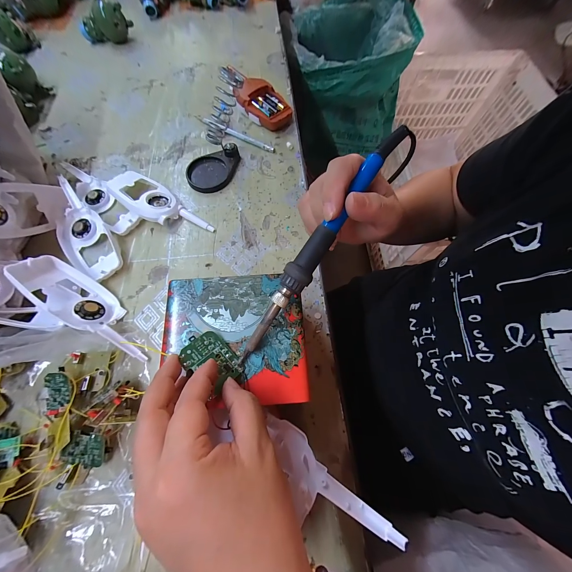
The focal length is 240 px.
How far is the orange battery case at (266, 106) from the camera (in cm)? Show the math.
Edge pixels: (243, 80), (287, 127)
True size across the view ~ 11.0 cm
Apparent size = sqrt((287 - 243)**2 + (127 - 80)**2) = 64 px
Depth = focal length * true size / apparent size = 240 * 11.0 / 64 = 41.2 cm
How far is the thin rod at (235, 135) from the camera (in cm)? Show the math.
Edge pixels: (196, 116), (274, 151)
True size across the view ~ 14.6 cm
Apparent size = sqrt((274 - 196)**2 + (151 - 116)**2) = 85 px
Depth = focal length * true size / apparent size = 240 * 14.6 / 85 = 41.2 cm
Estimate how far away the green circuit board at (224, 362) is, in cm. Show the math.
Edge pixels: (200, 334), (238, 379)
True size across the view ~ 4.4 cm
Apparent size = sqrt((238 - 200)**2 + (379 - 334)**2) = 59 px
Depth = focal length * true size / apparent size = 240 * 4.4 / 59 = 17.9 cm
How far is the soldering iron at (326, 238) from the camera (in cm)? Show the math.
Edge pixels: (416, 139), (243, 349)
True size across the view ~ 20.9 cm
Apparent size = sqrt((416 - 243)**2 + (349 - 139)**2) = 272 px
Depth = focal length * true size / apparent size = 240 * 20.9 / 272 = 18.4 cm
